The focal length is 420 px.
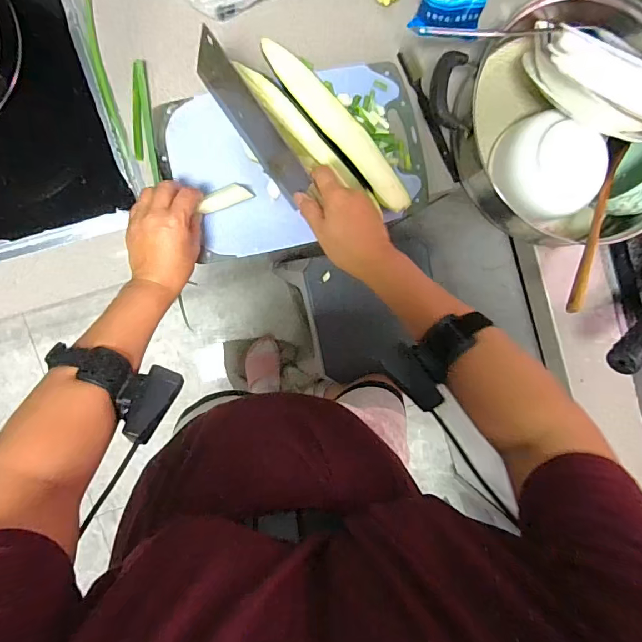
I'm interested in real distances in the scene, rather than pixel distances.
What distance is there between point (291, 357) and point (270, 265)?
0.30 meters

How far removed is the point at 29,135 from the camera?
0.57m

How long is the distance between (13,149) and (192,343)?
2.718 feet

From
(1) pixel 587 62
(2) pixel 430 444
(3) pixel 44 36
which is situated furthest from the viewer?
(2) pixel 430 444

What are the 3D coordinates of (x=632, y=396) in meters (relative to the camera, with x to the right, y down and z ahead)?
(0.487, 0.119, 0.662)

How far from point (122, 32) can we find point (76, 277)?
313 millimetres

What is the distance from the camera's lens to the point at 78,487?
0.34 m

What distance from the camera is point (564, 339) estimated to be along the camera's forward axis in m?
0.64

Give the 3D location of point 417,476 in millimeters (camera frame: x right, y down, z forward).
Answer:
(329, 526, 1436)

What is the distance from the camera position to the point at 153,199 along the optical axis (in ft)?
1.55

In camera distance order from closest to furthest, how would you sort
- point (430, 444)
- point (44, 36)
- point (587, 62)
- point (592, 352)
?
1. point (587, 62)
2. point (44, 36)
3. point (592, 352)
4. point (430, 444)

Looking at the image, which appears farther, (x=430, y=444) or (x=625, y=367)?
(x=430, y=444)

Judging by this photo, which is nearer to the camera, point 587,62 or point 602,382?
point 587,62

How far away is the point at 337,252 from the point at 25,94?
18.47 inches

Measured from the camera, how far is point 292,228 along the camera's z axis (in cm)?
56.5

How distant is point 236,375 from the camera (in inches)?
52.35

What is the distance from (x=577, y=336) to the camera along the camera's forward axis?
0.64 metres

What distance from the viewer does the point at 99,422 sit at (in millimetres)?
367

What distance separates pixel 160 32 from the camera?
53.8 centimetres

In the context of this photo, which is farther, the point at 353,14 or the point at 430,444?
the point at 430,444

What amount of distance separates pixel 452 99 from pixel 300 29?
0.23 metres

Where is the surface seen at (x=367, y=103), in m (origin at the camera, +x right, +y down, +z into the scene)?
(0.063, -0.295, 0.572)

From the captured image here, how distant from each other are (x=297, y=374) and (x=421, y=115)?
90.4 centimetres
